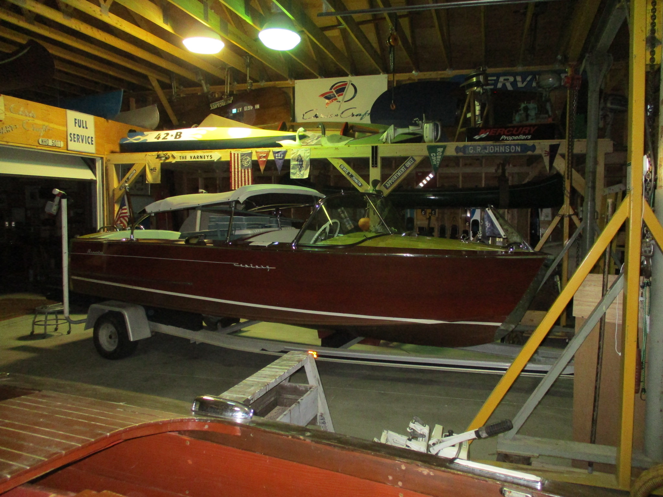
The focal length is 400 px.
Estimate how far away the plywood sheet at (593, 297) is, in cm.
238.9
